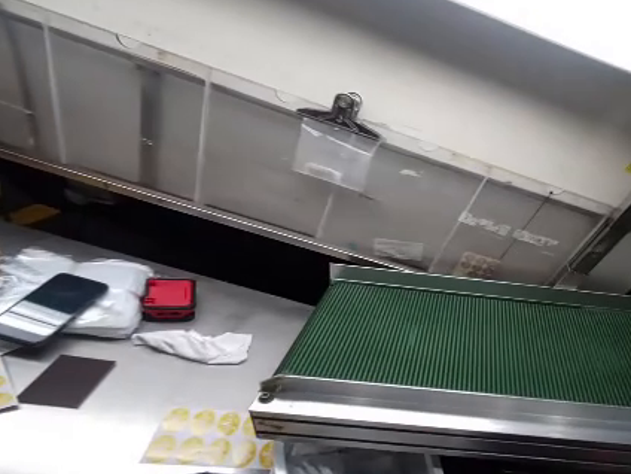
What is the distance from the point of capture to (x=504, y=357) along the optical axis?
601mm

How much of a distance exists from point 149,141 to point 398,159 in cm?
40.4

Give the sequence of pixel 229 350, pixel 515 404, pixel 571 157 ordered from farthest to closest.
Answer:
pixel 229 350, pixel 571 157, pixel 515 404

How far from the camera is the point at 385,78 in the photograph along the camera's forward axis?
70.7 centimetres

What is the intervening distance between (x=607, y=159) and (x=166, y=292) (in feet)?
2.62

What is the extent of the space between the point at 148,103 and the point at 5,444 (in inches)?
25.49

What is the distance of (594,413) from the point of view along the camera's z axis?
45.0 centimetres

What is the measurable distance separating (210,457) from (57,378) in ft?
0.90

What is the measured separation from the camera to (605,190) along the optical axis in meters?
0.66

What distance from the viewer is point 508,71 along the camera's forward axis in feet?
2.14

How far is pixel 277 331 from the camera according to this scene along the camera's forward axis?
0.93 meters

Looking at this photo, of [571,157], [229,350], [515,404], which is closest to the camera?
[515,404]

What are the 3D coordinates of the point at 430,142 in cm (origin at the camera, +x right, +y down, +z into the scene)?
(17.4, -19.0, 71.2)

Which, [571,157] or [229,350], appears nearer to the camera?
[571,157]

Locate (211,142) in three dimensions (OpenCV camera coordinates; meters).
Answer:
(-0.148, -0.191, 0.850)

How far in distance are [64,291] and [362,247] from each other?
48.4 cm

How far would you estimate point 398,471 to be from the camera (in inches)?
24.60

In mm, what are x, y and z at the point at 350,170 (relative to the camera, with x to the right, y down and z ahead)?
(60, -140, 781)

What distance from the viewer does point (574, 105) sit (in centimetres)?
63.8

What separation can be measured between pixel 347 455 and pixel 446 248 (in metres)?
0.48

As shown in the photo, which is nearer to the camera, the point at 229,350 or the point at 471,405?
the point at 471,405

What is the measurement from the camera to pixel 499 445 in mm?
503
